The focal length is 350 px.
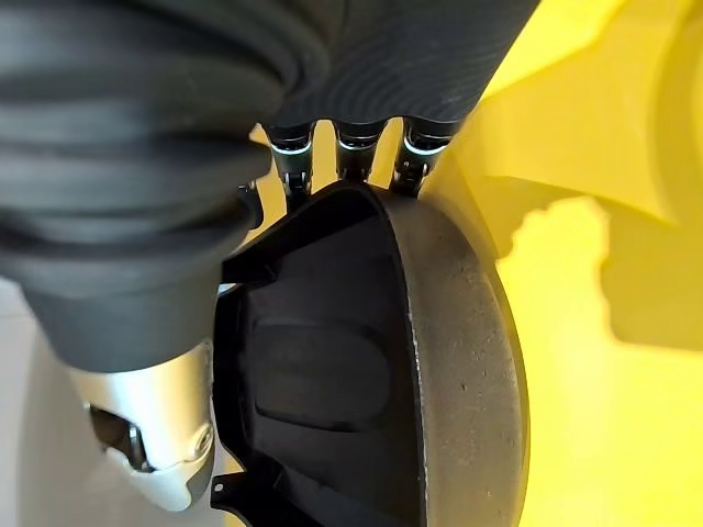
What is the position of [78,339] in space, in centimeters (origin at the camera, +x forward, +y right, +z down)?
(6.6, -4.9, 1.1)

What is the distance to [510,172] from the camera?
184mm

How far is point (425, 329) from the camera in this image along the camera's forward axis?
0.101 m

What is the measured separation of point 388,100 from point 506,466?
0.112 m

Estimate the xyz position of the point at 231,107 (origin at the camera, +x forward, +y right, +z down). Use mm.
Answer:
(51, -15, -26)

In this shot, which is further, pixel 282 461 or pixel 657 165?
pixel 282 461

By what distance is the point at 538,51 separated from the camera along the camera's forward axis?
0.556 feet

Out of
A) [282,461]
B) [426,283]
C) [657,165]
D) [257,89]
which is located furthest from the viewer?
[282,461]

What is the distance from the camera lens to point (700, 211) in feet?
0.434

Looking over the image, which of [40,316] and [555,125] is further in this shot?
[555,125]

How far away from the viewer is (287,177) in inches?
6.61

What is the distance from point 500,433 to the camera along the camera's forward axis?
0.109m

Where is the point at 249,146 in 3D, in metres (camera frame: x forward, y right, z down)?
(0.060, -0.015, -0.023)

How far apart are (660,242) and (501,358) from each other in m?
0.092

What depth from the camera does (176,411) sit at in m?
0.088

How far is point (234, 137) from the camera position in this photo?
0.057 metres

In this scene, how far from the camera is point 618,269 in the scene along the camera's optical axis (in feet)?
0.501

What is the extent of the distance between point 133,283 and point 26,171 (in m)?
0.020

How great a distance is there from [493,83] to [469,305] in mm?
139

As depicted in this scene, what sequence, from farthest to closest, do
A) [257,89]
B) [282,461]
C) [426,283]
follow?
1. [282,461]
2. [426,283]
3. [257,89]

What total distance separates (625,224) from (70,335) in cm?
19.8

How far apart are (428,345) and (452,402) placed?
1.8 centimetres
